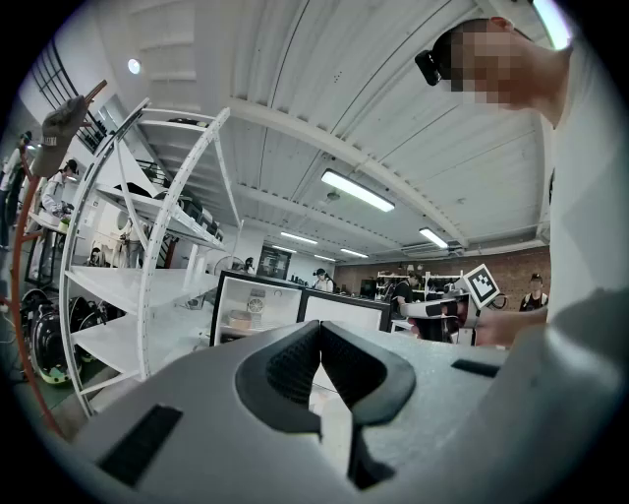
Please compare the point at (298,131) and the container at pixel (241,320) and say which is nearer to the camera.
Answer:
container at pixel (241,320)
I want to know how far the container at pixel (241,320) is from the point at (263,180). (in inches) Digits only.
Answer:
105.7
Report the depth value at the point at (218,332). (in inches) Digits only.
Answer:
22.7
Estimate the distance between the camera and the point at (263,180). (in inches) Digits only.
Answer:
103.3
